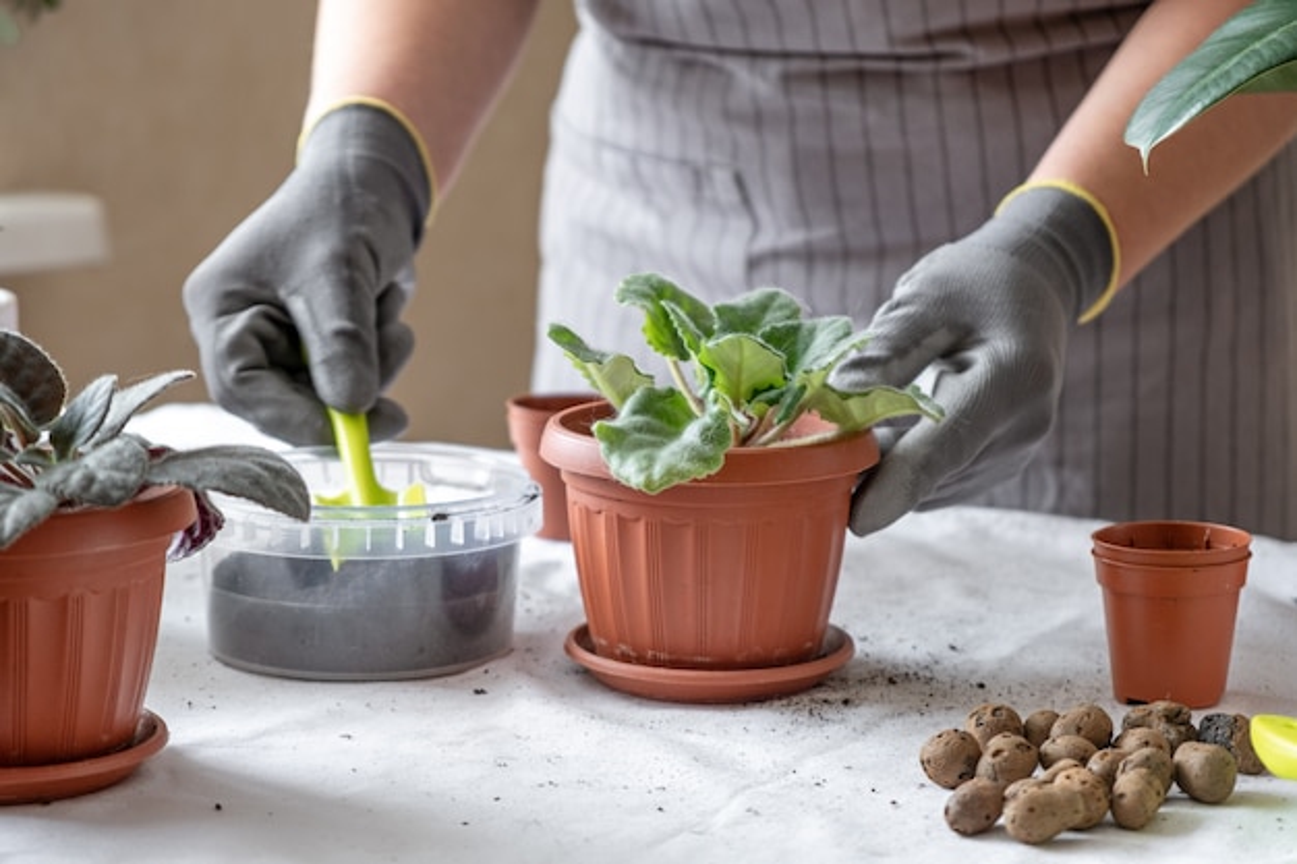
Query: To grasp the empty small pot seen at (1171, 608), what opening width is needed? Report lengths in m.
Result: Around 0.070 metres.
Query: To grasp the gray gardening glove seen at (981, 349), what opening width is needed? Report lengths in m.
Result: Around 0.083 metres.
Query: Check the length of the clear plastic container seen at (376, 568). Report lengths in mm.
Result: Around 141 millimetres.
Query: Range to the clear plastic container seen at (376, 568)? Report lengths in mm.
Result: Around 1148 millimetres.
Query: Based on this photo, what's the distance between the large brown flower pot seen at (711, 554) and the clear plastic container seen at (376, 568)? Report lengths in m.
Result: Around 0.144 metres.
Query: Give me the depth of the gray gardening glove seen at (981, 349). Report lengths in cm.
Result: Around 120.8 centimetres.
